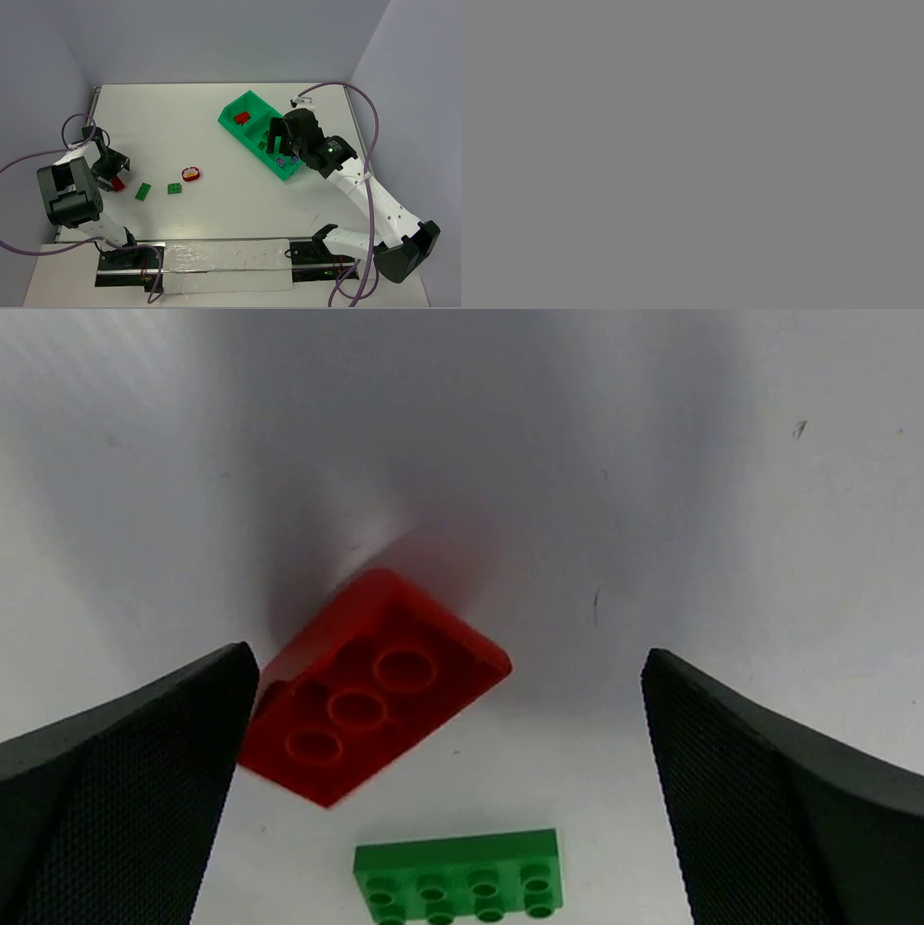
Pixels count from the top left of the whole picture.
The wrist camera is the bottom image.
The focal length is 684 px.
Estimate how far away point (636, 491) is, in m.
0.14
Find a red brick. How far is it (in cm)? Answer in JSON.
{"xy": [374, 685], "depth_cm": 13.5}
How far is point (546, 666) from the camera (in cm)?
16.3
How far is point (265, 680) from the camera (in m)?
0.15
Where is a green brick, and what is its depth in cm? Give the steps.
Pixel: (458, 877)
Endpoints: (360, 890), (559, 872)
Size in the image = sqrt((559 - 360)^2 + (890 - 872)^2) = 200 px
True size: about 6.1 cm
Distance from the camera = focal length * true size / size in the image = 684 * 6.1 / 200 = 20.9 cm
